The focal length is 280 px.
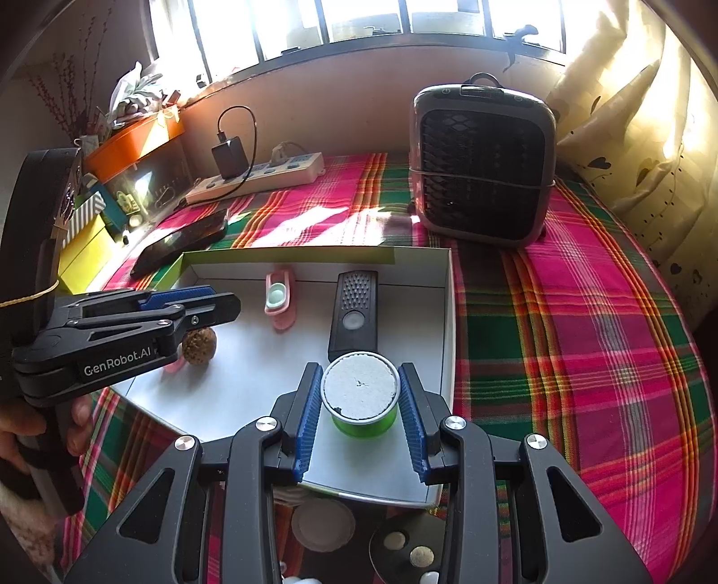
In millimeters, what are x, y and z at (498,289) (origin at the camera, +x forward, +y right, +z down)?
(185, 104, -8)

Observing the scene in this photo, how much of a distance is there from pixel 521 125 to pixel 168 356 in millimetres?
242

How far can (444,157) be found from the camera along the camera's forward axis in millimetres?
177

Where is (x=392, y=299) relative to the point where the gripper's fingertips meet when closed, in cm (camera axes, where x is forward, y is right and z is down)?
(6.1, 2.4, -3.8)

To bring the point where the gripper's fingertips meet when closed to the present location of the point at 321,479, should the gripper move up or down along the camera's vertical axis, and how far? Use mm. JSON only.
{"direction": "down", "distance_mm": 53}

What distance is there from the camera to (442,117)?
157 millimetres

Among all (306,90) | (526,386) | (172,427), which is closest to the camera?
(172,427)

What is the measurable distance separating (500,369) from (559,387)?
0.041 m

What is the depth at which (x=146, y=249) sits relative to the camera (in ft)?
1.049

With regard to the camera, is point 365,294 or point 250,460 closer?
point 250,460

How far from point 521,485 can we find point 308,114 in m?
0.556

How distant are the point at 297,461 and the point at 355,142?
50.2 centimetres

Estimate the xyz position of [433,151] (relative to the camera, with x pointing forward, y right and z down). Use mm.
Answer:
(178, 57, -111)

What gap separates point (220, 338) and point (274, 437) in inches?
5.62

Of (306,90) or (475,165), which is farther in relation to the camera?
(306,90)

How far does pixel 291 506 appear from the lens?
10.9cm

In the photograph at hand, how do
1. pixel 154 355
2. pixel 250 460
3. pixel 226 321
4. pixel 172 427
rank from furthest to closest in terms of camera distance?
pixel 226 321 → pixel 172 427 → pixel 154 355 → pixel 250 460

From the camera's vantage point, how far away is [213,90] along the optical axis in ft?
1.316

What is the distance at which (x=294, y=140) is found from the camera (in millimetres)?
462

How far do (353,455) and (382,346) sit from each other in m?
0.068

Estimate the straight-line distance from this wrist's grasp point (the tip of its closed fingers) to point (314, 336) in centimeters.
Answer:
6.0

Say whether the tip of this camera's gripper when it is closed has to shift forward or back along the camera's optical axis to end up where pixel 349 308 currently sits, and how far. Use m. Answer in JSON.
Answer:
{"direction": "forward", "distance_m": 0.034}

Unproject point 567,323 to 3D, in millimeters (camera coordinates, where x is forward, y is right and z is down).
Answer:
(153, 149, 16)

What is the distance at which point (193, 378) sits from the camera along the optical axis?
17.0 cm

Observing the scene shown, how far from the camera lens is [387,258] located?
0.183m

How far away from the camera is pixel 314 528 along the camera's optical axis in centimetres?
9.0

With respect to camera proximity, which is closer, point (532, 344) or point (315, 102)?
point (532, 344)
